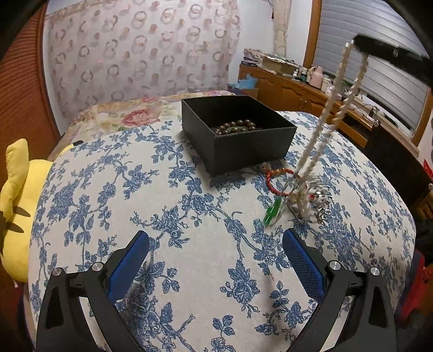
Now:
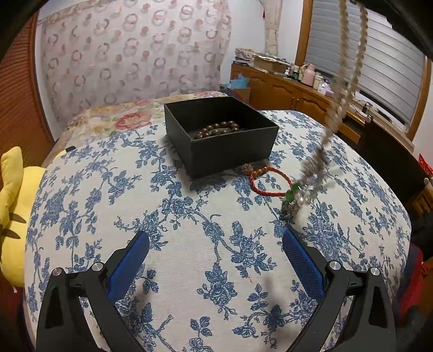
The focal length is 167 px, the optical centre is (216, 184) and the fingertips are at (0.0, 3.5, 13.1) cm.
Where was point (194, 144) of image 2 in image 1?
[217, 140]
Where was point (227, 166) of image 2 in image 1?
[246, 164]
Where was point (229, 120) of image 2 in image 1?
[245, 119]
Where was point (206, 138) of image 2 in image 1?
[227, 135]
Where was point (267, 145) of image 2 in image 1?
[284, 145]
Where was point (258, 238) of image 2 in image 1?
[279, 235]
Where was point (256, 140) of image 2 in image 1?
[275, 140]
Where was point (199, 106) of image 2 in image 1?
[216, 103]
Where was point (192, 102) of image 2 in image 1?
[209, 99]
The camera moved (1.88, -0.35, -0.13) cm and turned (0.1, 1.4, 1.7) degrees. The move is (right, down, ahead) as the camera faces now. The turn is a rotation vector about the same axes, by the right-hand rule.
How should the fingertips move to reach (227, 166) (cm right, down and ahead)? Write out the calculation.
Same point in image 1: (246, 164)
Lens distortion: small
Corrected for the turn = (246, 164) rotated by (-0.1, -1.4, -1.7) degrees = (241, 164)
Shift in x = 241 - 227 = 14 px
Pixels from centre = 241 - 216 = 25 px
Depth = (focal length · move right - pixels from centre · move ahead) / shift = (167 · 1.88 - 25 · (-0.13)) / 14 = (313.96 - (-3.25)) / 14 = 317.21 / 14 = 22.7 cm
Right of the camera = (x - centre x) · depth / focal length = (227 - 216) · 22.7 / 167 = 1.5 cm
Down from the camera = (y - centre y) · depth / focal length = (166 - 184) · 22.7 / 167 = -2.4 cm
Offset = (right, down, depth) - fingertips = (1.5, -2.4, 22.7) - (0.0, 3.5, 13.1) = (1.5, -5.9, 9.6) cm
Between the fingers? no
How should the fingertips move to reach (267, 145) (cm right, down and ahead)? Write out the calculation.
Same point in image 1: (284, 145)
Lens distortion: too large to triangulate
Depth by eye ≈ 22.3 cm
Right of the camera ≈ 7.2 cm
Down from the camera ≈ -5.4 cm
Offset = (right, down, depth) - fingertips = (7.2, -5.4, 22.3) - (0.0, 3.5, 13.1) = (7.2, -8.9, 9.2) cm
Between the fingers? no
